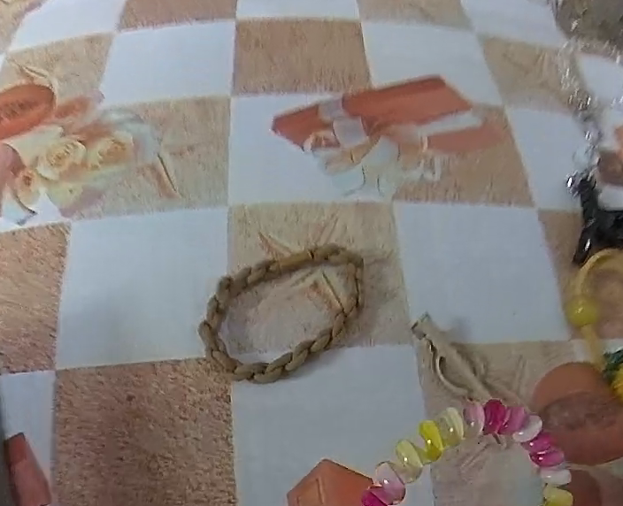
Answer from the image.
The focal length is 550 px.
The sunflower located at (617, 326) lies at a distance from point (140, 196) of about 21 centimeters.
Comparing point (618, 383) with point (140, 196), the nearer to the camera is point (618, 383).
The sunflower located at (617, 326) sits 21 centimeters from the camera.
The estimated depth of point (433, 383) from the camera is 19 centimeters.
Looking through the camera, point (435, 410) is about 18 centimeters away.
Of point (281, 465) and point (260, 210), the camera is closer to point (281, 465).
